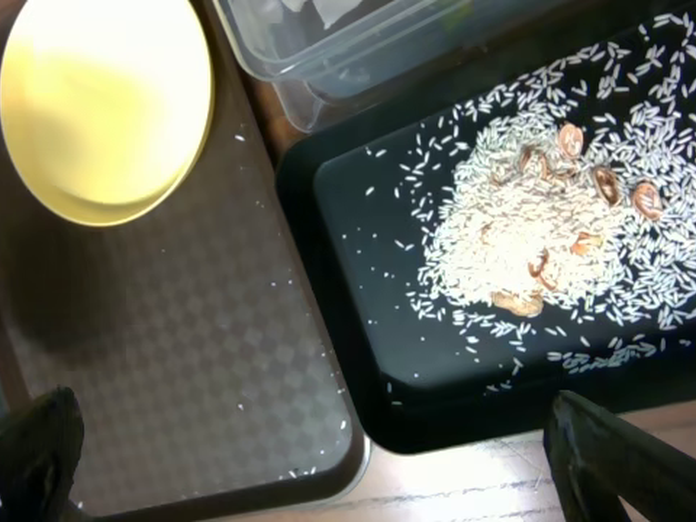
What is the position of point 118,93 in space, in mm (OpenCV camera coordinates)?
(-167, -122, 327)

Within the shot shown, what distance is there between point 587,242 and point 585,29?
0.366 ft

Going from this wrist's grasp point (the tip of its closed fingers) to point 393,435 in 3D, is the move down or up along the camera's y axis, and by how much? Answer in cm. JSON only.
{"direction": "down", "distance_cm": 7.3}

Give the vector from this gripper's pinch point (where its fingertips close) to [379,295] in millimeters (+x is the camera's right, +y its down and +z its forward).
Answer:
(27, -13, 203)

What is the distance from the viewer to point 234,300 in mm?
323

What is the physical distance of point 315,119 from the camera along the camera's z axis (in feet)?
0.970

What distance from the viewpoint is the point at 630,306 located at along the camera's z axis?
0.264 metres

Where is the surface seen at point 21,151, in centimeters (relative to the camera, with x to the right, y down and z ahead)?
(-25.3, -8.5, 34.1)

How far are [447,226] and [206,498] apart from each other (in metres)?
0.265

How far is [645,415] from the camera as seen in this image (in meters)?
0.271

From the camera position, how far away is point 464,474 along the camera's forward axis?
0.298 metres

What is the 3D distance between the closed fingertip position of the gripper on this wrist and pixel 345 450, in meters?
0.238

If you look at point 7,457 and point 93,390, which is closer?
point 7,457

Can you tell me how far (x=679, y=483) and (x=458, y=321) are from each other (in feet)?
0.735

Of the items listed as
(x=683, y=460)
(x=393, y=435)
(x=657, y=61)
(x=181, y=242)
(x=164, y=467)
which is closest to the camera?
(x=683, y=460)

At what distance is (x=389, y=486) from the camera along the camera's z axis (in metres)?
0.311

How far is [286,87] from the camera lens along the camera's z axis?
0.297m

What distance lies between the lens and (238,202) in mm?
315

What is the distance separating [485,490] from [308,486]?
11.4 centimetres

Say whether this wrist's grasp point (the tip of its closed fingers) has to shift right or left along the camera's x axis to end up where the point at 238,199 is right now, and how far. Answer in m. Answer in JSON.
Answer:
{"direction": "left", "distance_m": 0.066}

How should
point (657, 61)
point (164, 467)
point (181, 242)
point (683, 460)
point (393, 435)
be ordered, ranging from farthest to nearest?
point (164, 467) > point (181, 242) > point (393, 435) > point (657, 61) > point (683, 460)

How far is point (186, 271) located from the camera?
330 mm

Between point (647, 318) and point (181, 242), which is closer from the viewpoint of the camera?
point (647, 318)

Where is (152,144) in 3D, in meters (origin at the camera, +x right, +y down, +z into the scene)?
(-0.139, -0.083, 0.324)

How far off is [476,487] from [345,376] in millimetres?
106

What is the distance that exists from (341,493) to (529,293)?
0.173 m

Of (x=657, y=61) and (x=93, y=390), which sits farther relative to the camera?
(x=93, y=390)
